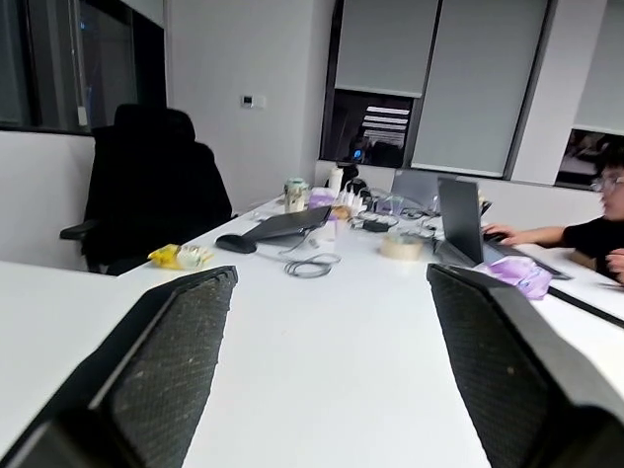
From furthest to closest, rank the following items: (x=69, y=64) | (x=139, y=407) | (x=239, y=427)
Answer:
(x=69, y=64) > (x=239, y=427) > (x=139, y=407)

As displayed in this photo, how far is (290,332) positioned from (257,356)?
0.069 metres

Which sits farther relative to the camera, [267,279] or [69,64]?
[69,64]

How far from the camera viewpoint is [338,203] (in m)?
1.373

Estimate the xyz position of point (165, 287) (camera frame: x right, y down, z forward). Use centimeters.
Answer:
(-3.5, 1.3, 7.3)

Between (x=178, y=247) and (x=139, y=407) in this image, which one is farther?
(x=178, y=247)

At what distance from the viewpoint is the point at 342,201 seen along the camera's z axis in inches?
55.39

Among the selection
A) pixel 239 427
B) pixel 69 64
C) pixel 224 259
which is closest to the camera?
pixel 239 427

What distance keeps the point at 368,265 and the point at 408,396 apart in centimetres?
42.3

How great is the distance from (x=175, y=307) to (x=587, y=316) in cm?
75.9

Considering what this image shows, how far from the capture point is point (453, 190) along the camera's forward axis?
0.890 meters

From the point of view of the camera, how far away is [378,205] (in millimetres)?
1450

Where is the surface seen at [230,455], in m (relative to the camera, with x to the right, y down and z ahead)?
(-0.066, 0.179, 0.234)

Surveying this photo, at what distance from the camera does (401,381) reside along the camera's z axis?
334 mm

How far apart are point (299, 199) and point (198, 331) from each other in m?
1.029

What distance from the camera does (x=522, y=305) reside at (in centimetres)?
6.4

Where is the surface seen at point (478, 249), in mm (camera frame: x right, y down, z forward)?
(441, 41, 779)

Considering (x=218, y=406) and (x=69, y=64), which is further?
(x=69, y=64)

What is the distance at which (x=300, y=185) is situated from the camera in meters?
1.075

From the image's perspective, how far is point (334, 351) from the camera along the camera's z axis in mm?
379

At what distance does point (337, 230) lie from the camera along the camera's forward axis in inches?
41.11

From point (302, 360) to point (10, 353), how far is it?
31.6 cm

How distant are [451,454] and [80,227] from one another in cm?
131.2
